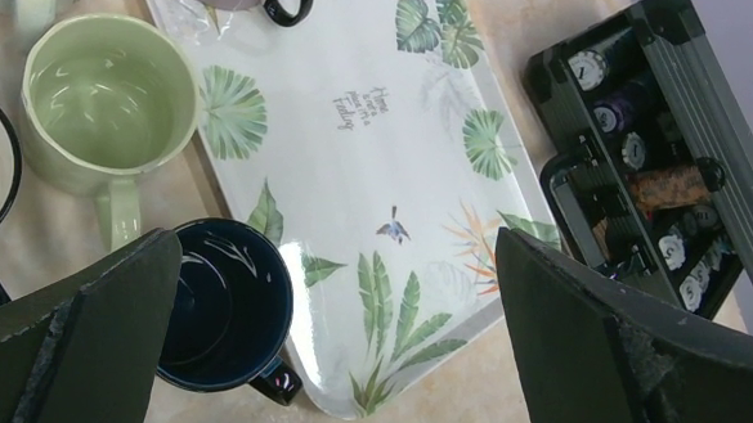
1. If the green mug at column 108, row 93 were knocked straight sideways toward the farther of the photo's left and right edges, which edge would it head for, right or left?
Right
2. Sorting by position in the frame with the highest in the image listed first, which of the green mug at column 108, row 93 or the navy mug at column 229, row 319 comes first?
The green mug
3. Which direction, right or left, would you tug the green mug at column 108, row 93 to get it nearer the middle of the image?
Right
